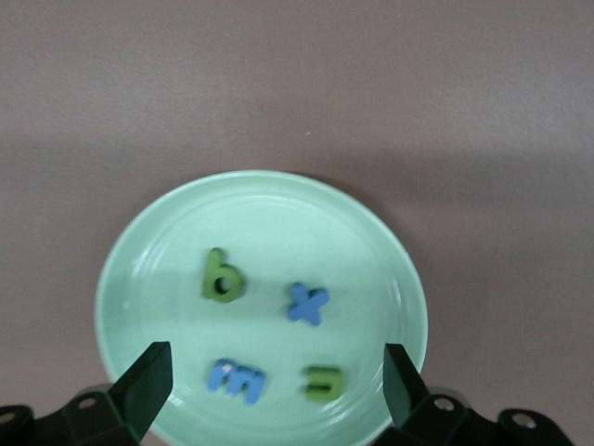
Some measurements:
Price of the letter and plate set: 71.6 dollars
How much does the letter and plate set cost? The set costs 71.6 dollars.
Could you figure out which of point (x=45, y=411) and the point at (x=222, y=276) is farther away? Point (x=45, y=411).
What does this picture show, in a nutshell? It shows a robot gripper's view of a mint-green plate with a few colorful toy letters on it.
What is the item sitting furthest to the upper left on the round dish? It is a green toy letter shaped like a lowercase b.
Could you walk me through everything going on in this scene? A pale green plate rests on a plain brownish surface, holding four small toy letters, two green and two blue. Two black gripper fingers reach in from the bottom corners of the view, one on each side of the plate.
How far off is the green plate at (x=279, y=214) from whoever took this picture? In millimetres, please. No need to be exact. Approx. 220 mm.
